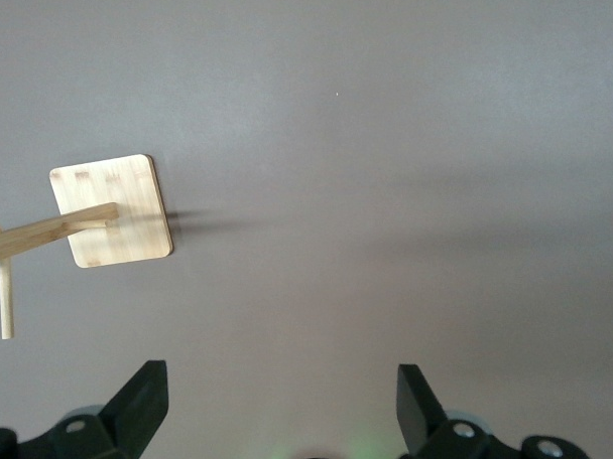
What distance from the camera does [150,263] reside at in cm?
62.6

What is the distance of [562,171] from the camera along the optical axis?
1.852ft

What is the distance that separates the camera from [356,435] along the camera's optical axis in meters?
0.675

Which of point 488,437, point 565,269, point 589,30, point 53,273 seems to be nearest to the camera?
point 488,437

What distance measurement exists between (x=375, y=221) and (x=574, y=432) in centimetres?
50.5

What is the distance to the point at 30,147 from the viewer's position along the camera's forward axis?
597 millimetres

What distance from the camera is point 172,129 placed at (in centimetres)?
58.0

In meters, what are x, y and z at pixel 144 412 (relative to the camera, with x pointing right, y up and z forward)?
(-0.055, -0.062, 0.131)

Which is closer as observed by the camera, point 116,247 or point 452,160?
point 452,160

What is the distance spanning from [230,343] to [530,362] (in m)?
0.496

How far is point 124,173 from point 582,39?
0.671 metres

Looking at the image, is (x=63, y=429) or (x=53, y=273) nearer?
(x=63, y=429)

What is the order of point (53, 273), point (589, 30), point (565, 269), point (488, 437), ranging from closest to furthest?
point (488, 437) → point (589, 30) → point (565, 269) → point (53, 273)

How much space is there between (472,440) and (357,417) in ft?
2.067

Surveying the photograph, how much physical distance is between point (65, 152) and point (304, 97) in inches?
14.76

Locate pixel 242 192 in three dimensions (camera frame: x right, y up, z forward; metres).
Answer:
(-0.097, 0.055, 0.595)

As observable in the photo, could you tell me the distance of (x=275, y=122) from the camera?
1.871ft

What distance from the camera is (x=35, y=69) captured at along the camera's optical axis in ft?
1.878

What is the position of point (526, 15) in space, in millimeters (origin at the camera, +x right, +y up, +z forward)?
(295, 287, 525)

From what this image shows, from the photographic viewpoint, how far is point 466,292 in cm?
61.0

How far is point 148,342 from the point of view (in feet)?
2.156

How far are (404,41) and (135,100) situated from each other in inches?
15.46

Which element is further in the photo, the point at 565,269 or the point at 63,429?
the point at 565,269
